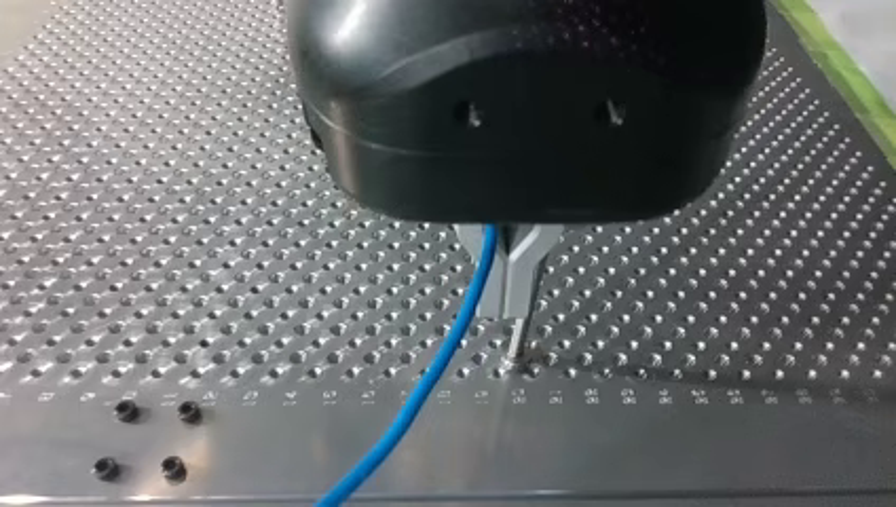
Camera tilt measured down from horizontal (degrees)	44 degrees
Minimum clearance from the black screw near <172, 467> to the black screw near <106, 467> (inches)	0.7 inches
